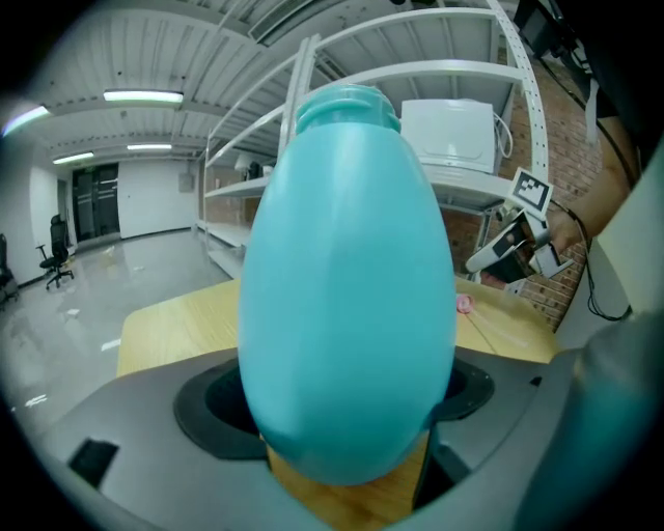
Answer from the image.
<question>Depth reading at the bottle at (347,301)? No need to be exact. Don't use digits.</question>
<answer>five centimetres</answer>
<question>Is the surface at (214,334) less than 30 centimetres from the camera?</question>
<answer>yes</answer>
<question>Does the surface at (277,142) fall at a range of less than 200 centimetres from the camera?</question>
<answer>yes</answer>
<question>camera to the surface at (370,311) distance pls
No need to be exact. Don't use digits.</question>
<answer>five centimetres</answer>
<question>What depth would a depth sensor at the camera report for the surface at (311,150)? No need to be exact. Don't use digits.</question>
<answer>six centimetres</answer>
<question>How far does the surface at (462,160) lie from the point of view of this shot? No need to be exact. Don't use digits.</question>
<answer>thirty-two centimetres</answer>
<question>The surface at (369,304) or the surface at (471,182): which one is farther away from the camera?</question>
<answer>the surface at (471,182)</answer>
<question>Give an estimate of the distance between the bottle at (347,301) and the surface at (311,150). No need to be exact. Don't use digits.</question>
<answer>seven centimetres</answer>
